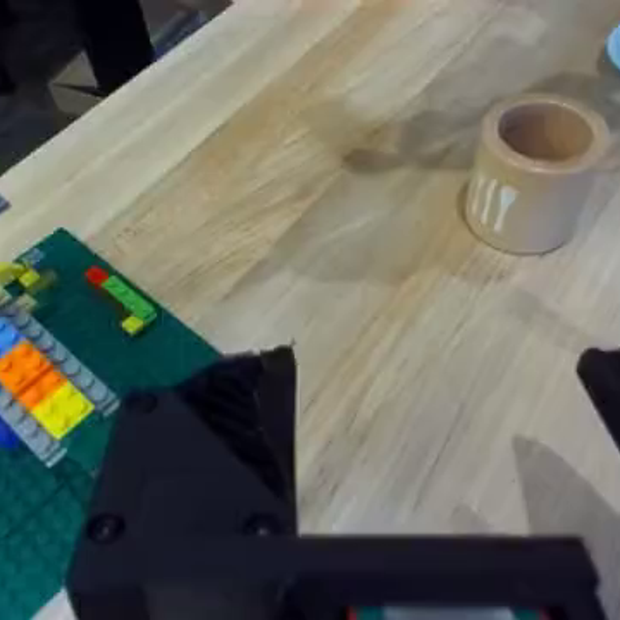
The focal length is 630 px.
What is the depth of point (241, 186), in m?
0.371
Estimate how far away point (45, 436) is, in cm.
21.2
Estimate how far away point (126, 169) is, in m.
0.386
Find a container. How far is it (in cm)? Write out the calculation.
Pixel: (538, 171)
Endpoints: (494, 246), (563, 96)
Span in pixels = √((563 − 494)² + (246 − 96)²) = 165 px
Real span ≈ 7.9 cm
Distance from the camera = focal length × real span / span in pixels = 630 × 7.9 / 165 = 30.2 cm
